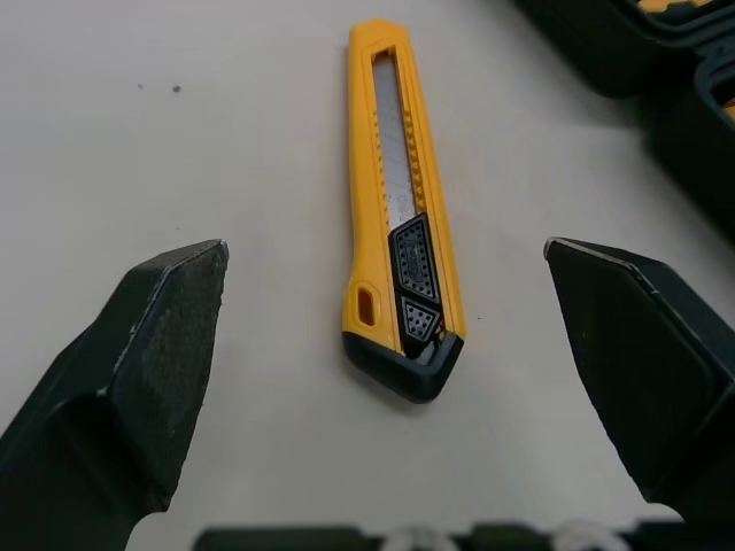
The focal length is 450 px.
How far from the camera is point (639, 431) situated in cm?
6.9

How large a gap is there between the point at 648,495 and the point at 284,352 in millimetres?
88

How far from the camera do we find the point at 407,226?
143mm

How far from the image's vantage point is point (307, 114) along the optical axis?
16.8 cm

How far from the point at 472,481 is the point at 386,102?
13.4 cm

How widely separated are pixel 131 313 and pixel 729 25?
9.47 inches

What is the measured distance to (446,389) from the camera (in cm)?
12.4

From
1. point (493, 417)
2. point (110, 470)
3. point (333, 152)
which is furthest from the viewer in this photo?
point (333, 152)

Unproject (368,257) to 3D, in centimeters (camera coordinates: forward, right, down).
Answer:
(13.7, 0.1, -0.5)

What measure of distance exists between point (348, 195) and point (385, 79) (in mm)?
59

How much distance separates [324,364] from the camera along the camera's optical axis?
12.5 cm

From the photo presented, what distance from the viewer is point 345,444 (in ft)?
0.383

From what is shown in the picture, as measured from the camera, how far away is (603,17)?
7.18 inches

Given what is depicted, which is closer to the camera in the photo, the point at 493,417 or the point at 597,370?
the point at 597,370

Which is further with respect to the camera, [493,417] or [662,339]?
[493,417]

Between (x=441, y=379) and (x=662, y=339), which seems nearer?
(x=662, y=339)

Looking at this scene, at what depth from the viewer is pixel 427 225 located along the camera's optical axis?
14.2 cm

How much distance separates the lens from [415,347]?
0.128m

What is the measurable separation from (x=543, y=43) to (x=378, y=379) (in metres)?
0.170

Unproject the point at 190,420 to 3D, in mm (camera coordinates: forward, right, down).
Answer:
(77, -30, 25)

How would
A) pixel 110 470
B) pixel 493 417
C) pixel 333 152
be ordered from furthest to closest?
pixel 333 152 > pixel 493 417 > pixel 110 470

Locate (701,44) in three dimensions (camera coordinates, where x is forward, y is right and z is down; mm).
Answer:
(177, 133, -91)

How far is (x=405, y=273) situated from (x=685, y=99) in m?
0.130
